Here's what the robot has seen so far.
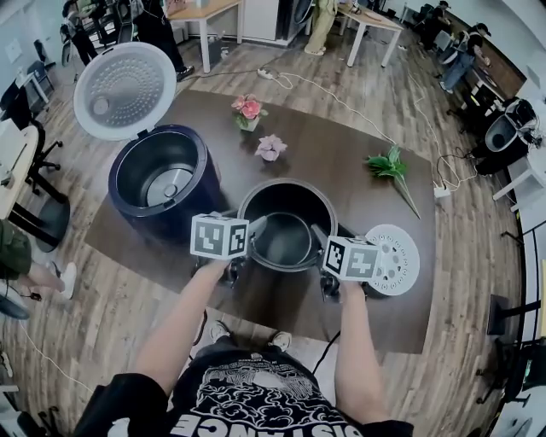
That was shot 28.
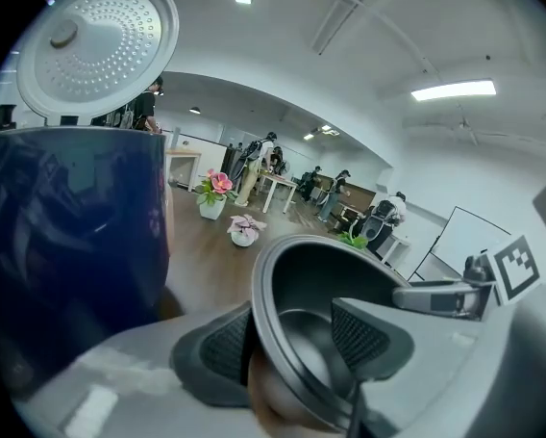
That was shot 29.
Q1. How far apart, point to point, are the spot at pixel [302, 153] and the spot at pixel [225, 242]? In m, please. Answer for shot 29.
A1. 5.56

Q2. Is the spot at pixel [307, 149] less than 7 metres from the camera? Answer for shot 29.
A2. Yes.

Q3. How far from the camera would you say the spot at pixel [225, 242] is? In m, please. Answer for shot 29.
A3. 0.36

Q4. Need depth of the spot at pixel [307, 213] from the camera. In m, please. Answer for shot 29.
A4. 4.20

